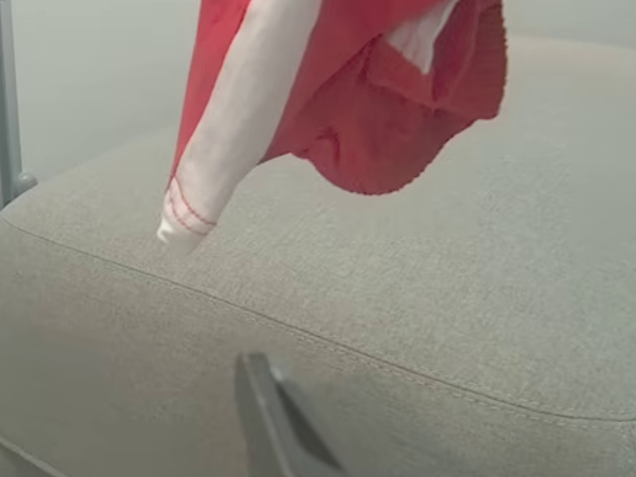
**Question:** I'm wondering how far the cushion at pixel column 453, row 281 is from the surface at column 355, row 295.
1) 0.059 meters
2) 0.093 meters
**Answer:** 1

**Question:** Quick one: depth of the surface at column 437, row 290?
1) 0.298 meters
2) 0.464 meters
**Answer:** 2

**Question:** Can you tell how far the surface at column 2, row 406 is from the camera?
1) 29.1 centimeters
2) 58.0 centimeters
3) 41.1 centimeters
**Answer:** 2

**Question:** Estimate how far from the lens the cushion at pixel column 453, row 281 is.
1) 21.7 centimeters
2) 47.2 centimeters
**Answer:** 2

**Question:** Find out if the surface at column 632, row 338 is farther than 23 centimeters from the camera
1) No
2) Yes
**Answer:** 2

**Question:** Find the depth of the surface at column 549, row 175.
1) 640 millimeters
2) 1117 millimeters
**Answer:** 1

